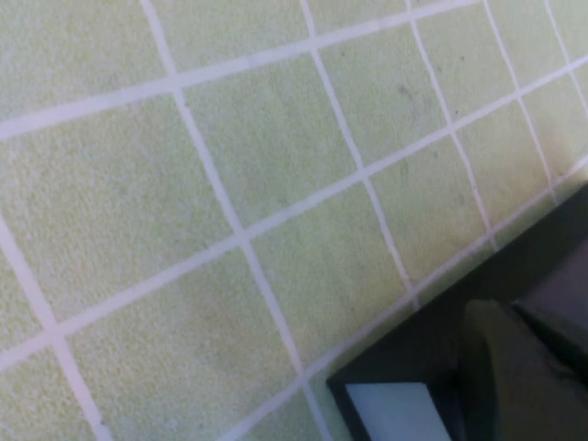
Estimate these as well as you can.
Operator: Taking 4cm as the threshold, is the point at (574, 354) beyond it from the camera?
(A) Yes (B) No
Robot: (A)
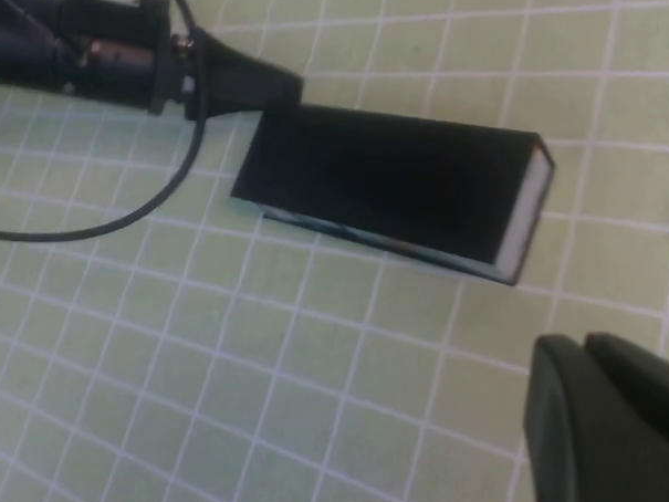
Operator: Taking 26cm as the threshold, is the point at (129, 244) beyond it from the camera?
(A) No (B) Yes
Robot: (B)
